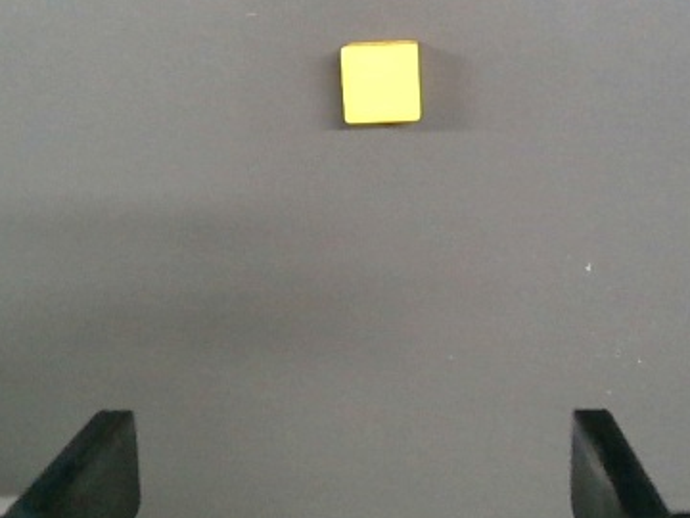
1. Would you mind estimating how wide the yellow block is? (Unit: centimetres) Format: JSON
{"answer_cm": 5.0}
